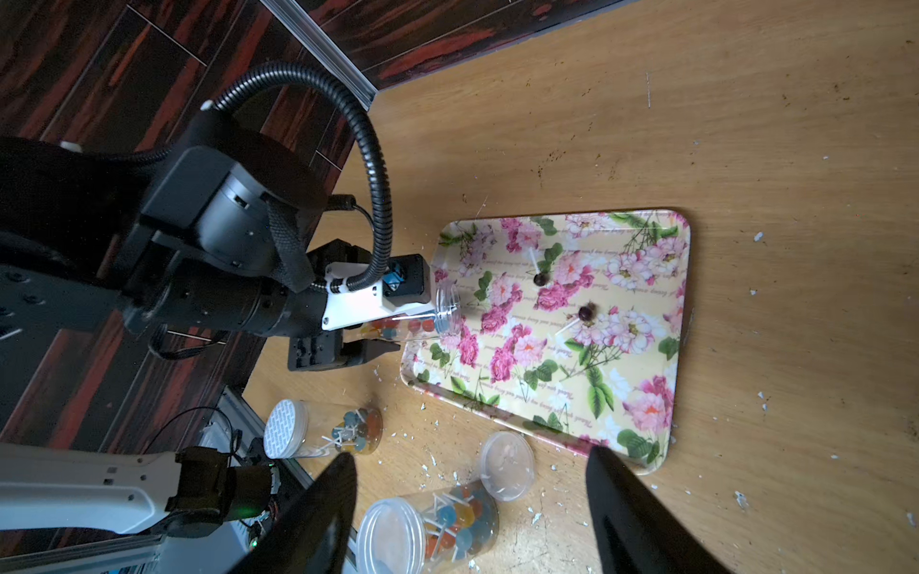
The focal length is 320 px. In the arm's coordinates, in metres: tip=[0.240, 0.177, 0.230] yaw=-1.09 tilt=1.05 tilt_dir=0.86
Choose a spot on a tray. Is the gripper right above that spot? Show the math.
Tray: at (571, 397)
Going straight down, the gripper lands at: (618, 465)
Gap right in the image ≈ -0.029 m
Gap up in the image ≈ 0.050 m
Image right, in the arm's axes = (cos(yaw), sin(yaw)) = (cos(-1.09), sin(-1.09)) = (0.462, -0.887)
Image up, in the arm's axes = (-sin(yaw), cos(yaw)) = (0.887, 0.462)
Move = gap right × image right + gap up × image up = -0.029 × (0.462, -0.887) + 0.050 × (0.887, 0.462) = (0.031, 0.049) m
New position = tip + move = (0.240, 0.177) + (0.031, 0.049) = (0.271, 0.226) m
Length of the move = √(0.031² + 0.049²) = 0.058 m
Lined up (within 0.02 m)? 0.058 ≥ 0.02, so no
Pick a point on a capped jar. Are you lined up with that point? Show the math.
Capped jar: at (319, 432)
Going straight down, the gripper lands at: (618, 465)
Gap right in the image ≈ -0.284 m
Gap up in the image ≈ 0.025 m
Image right, in the arm's axes = (cos(yaw), sin(yaw)) = (cos(-1.09), sin(-1.09)) = (0.462, -0.887)
Image up, in the arm's axes = (-sin(yaw), cos(yaw)) = (0.887, 0.462)
Move = gap right × image right + gap up × image up = -0.284 × (0.462, -0.887) + 0.025 × (0.887, 0.462) = (-0.109, 0.263) m
New position = tip + move = (0.240, 0.177) + (-0.109, 0.263) = (0.131, 0.440) m
Length of the move = √((-0.109)² + 0.263²) = 0.285 m
Lined up (within 0.02 m)? 0.285 ≥ 0.02, so no
